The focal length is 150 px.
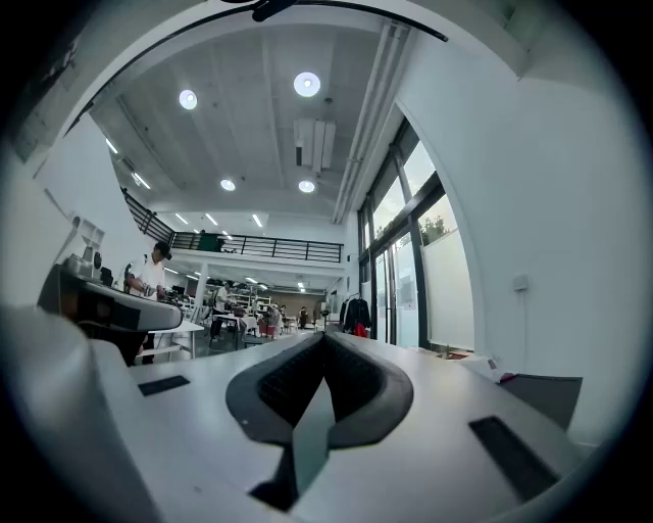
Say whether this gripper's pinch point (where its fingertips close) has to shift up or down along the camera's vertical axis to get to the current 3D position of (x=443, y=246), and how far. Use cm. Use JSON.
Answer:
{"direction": "up", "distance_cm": 14.2}

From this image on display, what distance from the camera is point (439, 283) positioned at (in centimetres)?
159.5

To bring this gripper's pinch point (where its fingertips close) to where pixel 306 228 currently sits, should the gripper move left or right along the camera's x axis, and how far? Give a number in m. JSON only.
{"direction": "left", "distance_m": 0.831}

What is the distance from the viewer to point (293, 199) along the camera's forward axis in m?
6.264

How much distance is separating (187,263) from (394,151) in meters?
8.968

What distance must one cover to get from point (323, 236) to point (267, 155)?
12.164 feet

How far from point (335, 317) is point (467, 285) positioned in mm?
3975

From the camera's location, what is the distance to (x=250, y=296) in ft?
18.484

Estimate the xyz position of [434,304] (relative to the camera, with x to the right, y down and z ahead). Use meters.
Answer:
(1.322, 0.623, 1.624)

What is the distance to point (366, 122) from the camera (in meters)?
2.765

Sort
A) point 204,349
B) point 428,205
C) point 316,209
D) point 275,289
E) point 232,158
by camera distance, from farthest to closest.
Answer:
point 275,289, point 316,209, point 232,158, point 204,349, point 428,205

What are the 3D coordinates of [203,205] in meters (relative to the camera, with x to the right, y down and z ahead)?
(-5.783, -2.276, 5.968)

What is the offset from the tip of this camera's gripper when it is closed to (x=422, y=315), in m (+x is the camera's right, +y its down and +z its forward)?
(1.261, 0.740, 1.637)

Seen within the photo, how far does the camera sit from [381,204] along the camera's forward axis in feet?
11.780

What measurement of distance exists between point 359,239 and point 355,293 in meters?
1.843

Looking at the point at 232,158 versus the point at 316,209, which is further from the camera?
the point at 316,209

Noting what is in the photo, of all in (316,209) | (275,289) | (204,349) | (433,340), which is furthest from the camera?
(275,289)

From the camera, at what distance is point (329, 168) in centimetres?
493.3

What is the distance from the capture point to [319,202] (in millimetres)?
6438

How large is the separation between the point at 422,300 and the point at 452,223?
103.6 cm

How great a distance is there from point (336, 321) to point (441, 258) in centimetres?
316.6

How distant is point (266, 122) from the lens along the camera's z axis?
346.7cm

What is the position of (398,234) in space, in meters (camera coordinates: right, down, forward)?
(1.290, -0.355, 2.610)

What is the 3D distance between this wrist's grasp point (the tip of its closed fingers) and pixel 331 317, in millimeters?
4927

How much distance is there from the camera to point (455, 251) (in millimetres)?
1381

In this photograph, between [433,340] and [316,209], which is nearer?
[433,340]
